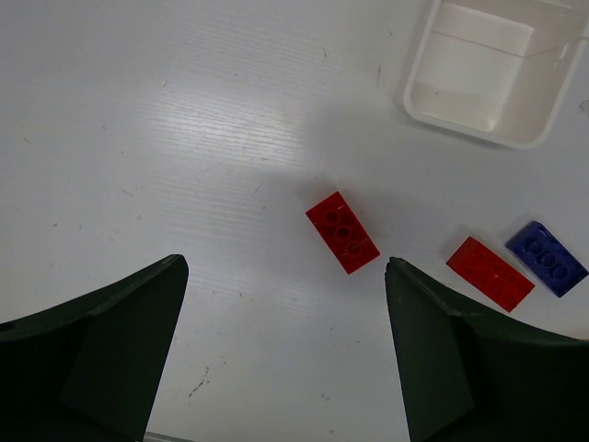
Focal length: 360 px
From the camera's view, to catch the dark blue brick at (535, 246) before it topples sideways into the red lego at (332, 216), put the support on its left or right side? left
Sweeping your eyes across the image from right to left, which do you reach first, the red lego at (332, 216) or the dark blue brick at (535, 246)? the dark blue brick
